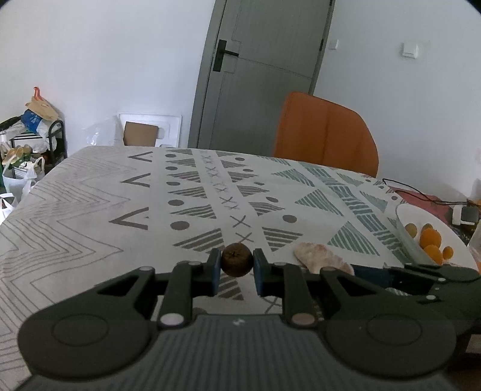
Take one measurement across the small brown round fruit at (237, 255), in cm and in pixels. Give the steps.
Actual size ~ 2.3 cm
Opposite edges: (237, 242), (237, 277)
Size in pixels = 277 - 242 = 35 px
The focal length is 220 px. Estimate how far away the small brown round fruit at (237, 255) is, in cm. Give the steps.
Depth = focal length * actual size / size in pixels = 220 * 2.3 / 35 = 14.5 cm
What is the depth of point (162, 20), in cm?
105.7
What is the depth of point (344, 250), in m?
0.241
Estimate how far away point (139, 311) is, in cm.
6.7
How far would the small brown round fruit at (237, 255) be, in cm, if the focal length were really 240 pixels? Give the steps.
Depth = focal length * actual size / size in pixels = 240 * 2.3 / 35 = 15.8 cm
